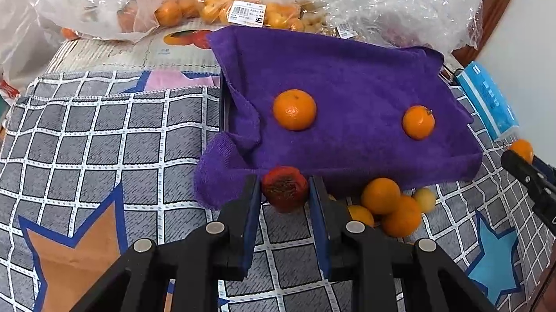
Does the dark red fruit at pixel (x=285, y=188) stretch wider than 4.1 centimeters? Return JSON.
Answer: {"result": false}
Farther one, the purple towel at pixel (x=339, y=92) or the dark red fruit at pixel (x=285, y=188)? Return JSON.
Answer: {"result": "purple towel"}
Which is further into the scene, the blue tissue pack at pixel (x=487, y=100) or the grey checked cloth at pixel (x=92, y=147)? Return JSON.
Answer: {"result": "blue tissue pack"}
